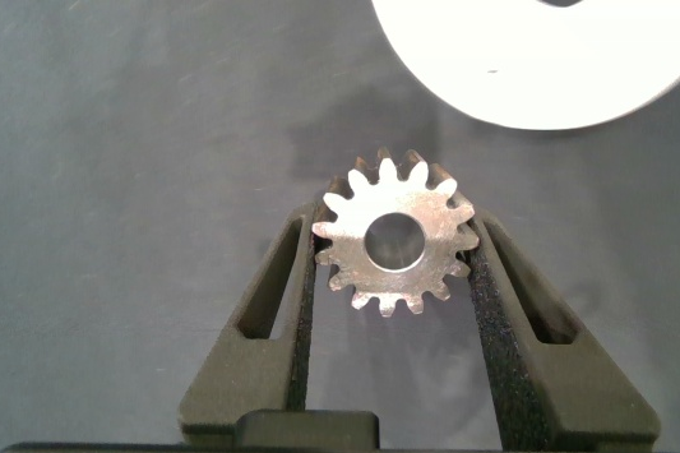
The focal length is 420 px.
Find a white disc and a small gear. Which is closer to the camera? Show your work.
White disc: pixel (537, 65), depth ~ 15.9 cm
Small gear: pixel (407, 197), depth ~ 10.0 cm
Depths: 10.0 < 15.9
Closer: small gear
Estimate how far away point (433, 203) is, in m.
0.100
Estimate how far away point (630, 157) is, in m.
0.174
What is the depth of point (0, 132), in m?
0.166
